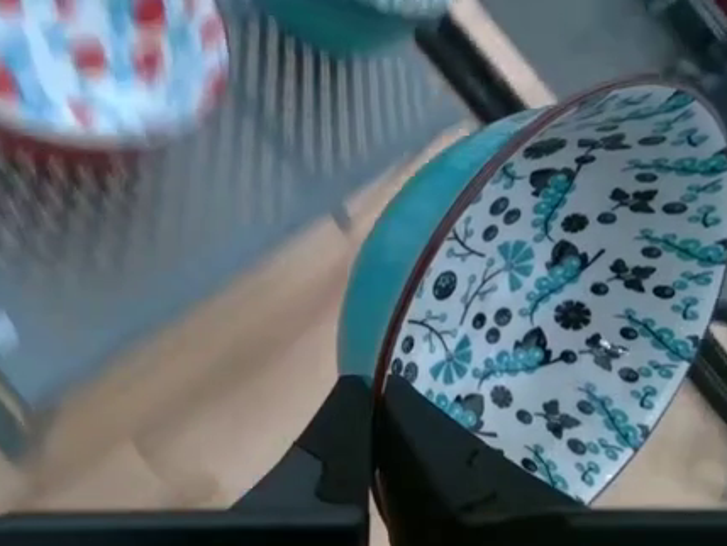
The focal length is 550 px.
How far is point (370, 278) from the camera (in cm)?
11.0
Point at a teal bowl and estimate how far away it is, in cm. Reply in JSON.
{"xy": [344, 27], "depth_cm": 26.8}
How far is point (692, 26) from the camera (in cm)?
353.6
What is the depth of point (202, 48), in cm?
22.4
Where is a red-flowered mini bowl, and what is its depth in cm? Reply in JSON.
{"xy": [77, 70], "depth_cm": 22.2}
